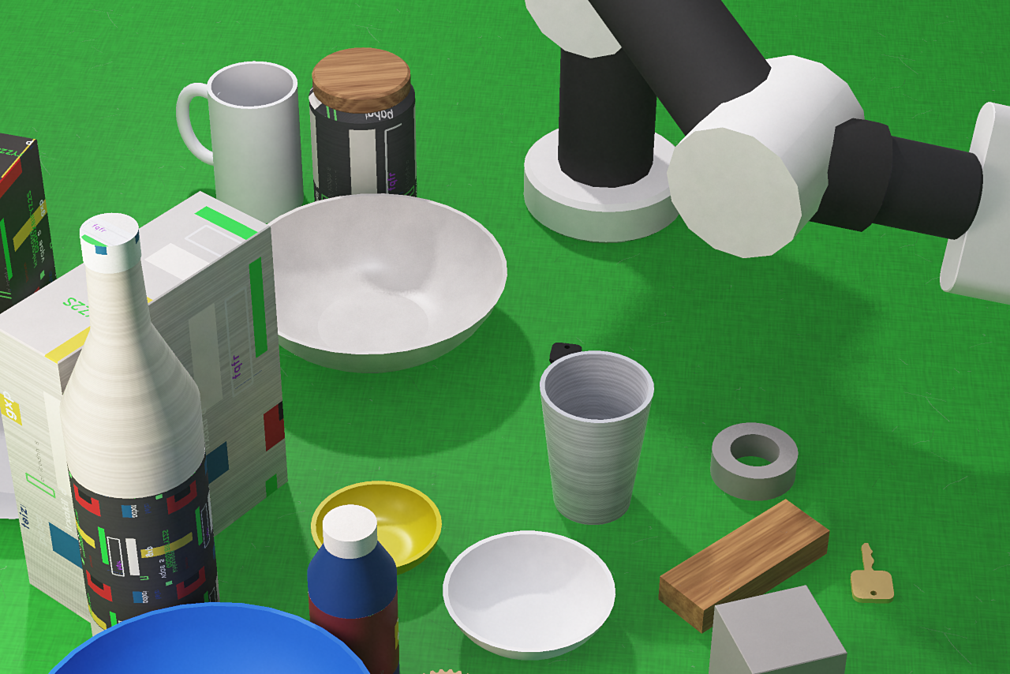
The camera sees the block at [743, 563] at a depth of 4.5 ft.
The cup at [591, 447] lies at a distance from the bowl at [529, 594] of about 0.3 ft.
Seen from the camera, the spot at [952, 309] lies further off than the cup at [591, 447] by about 0.8 ft.
